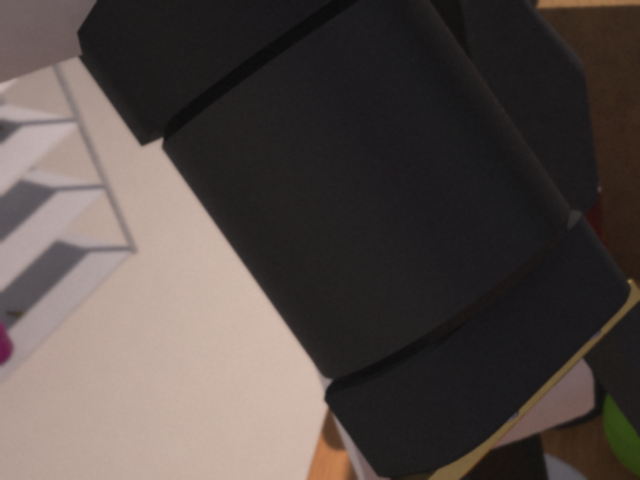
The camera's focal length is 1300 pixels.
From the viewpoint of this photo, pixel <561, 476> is 29.3 in away.
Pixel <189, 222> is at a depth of 91.9 in.
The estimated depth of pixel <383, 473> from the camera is 12.3 in.
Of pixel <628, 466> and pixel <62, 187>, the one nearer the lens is pixel <628, 466>.
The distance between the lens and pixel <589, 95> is 32.3 in.
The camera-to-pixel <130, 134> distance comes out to 103.2 in.
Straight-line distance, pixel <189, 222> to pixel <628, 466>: 64.8 in.
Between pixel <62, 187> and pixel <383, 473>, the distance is 78.4 in.
